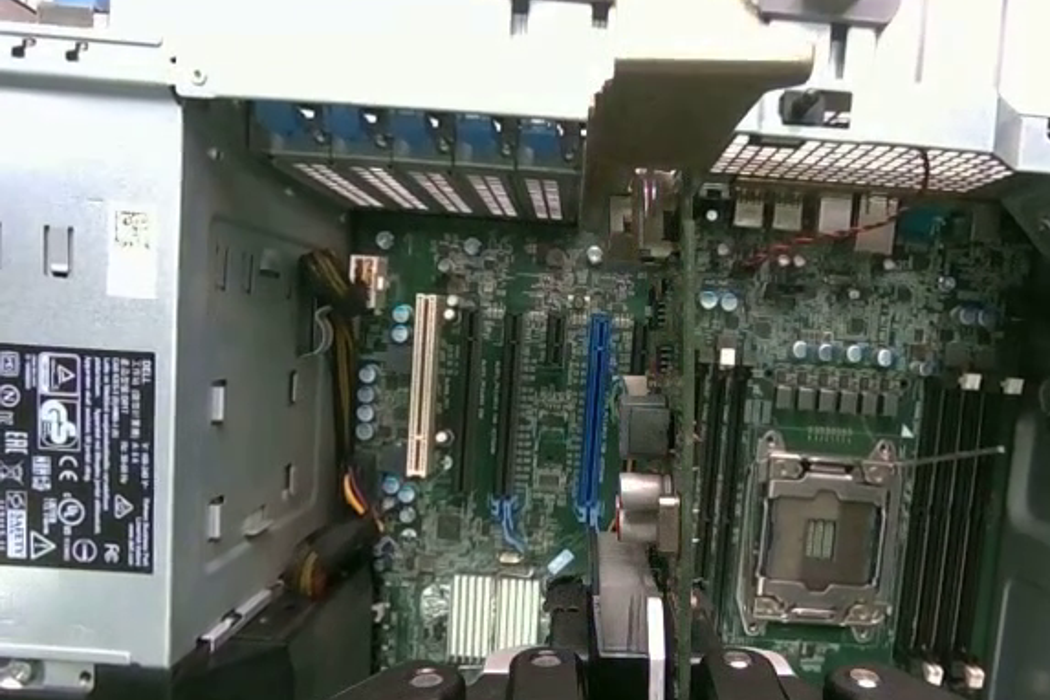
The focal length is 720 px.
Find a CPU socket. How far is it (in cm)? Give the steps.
Pixel: (820, 541)
Endpoints: (813, 624), (825, 456)
Span in pixels = sqrt((825 - 813)^2 + (624 - 456)^2) = 168 px
Real span ≈ 8.4 cm
Depth = focal length * real span / span in pixels = 720 * 8.4 / 168 = 36.0 cm
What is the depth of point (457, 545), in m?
0.354
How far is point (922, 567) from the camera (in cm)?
35.5
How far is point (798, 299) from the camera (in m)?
0.347
